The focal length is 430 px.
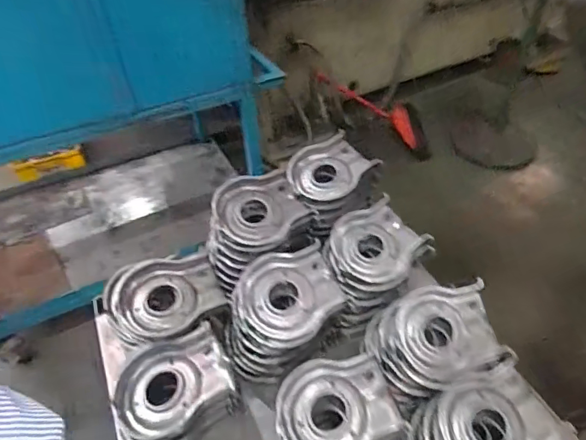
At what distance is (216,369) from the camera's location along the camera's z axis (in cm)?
48.9

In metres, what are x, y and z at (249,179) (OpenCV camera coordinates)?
(-0.059, -0.056, 0.594)

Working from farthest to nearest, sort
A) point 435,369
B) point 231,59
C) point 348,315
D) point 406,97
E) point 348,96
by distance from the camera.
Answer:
point 406,97
point 348,96
point 231,59
point 348,315
point 435,369

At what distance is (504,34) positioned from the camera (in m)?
2.336

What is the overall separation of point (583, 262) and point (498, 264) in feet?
1.140

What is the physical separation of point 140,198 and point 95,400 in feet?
2.602

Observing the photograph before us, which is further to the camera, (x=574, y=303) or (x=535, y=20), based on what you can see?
(x=535, y=20)

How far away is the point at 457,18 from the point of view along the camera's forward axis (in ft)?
7.219

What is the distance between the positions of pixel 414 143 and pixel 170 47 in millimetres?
1310

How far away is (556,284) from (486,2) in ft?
4.849

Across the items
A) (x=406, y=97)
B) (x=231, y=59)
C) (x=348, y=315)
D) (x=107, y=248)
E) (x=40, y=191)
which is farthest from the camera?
(x=406, y=97)

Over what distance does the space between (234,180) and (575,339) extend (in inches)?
61.14

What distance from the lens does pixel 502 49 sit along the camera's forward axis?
242.4 cm

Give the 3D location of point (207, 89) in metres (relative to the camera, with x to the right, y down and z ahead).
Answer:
(-0.235, -0.363, 1.208)

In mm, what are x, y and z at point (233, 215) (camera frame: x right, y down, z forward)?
(-79, -6, 573)

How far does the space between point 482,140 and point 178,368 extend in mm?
1893

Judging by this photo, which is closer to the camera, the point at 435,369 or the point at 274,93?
the point at 435,369

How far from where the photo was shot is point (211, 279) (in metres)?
0.574

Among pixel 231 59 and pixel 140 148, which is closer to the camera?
pixel 231 59

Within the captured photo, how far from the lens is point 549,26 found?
2.291m

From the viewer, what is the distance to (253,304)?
0.512 meters

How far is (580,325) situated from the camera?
5.171ft

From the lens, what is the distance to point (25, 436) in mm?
254
